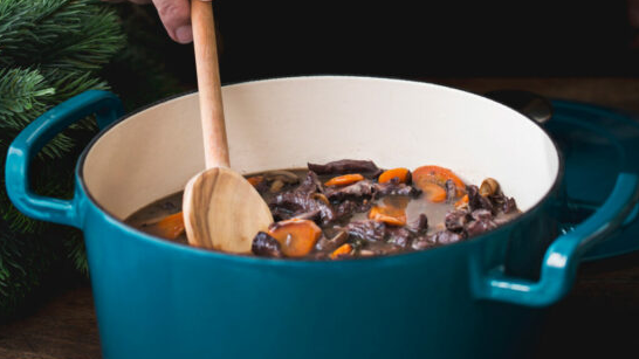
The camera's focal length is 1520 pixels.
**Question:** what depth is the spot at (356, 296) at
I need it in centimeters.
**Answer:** 71.6 centimetres.

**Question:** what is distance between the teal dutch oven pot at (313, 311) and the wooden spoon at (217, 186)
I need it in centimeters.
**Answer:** 13.8 centimetres.

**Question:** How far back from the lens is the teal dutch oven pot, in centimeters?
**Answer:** 71.7 centimetres.

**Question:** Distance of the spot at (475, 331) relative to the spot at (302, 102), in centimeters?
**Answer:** 23.1 centimetres.

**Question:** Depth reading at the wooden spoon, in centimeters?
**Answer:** 83.7 centimetres.

